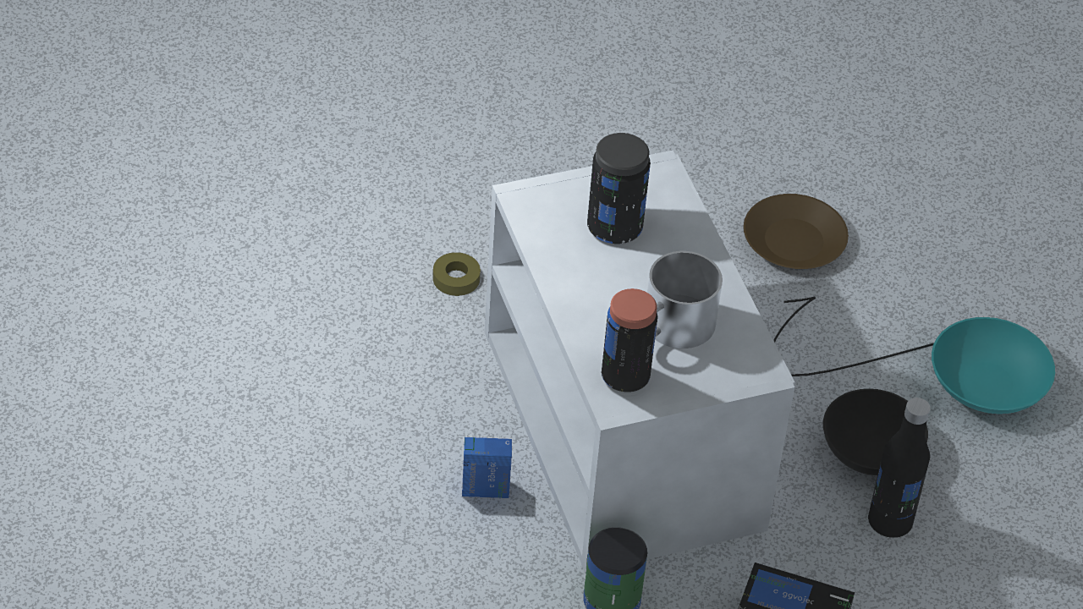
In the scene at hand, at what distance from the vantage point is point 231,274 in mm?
3662

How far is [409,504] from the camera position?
3.400m

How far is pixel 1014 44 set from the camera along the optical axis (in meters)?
4.086

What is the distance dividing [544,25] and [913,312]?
786 mm

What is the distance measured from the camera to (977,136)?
3.937 meters

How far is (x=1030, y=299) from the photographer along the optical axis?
371.2cm

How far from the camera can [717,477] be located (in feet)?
10.747

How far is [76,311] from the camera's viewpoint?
11.809 feet

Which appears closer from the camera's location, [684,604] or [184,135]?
[684,604]

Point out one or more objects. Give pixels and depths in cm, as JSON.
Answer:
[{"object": "jar", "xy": [618, 188], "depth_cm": 325.8}, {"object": "plate", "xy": [795, 231], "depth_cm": 377.4}]

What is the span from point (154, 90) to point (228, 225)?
1.012 ft

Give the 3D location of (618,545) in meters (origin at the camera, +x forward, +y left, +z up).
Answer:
(3.234, -0.096, -0.302)

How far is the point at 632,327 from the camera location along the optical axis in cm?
308.0

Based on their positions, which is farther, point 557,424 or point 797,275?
point 797,275

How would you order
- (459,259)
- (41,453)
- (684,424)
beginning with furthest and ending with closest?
1. (459,259)
2. (41,453)
3. (684,424)

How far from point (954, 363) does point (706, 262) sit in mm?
553

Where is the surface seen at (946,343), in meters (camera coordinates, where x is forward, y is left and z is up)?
(3.608, -0.565, -0.055)

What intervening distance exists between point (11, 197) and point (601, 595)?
1106 millimetres
